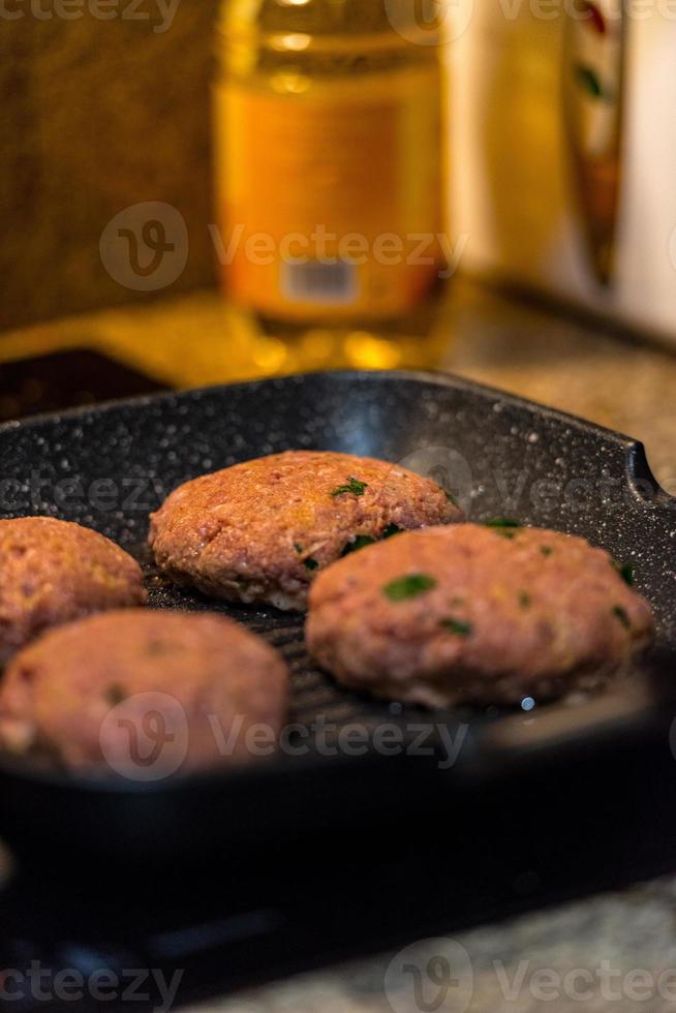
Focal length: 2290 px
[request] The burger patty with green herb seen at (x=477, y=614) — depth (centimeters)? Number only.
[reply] 66
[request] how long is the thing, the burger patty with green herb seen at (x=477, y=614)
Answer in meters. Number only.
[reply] 0.10
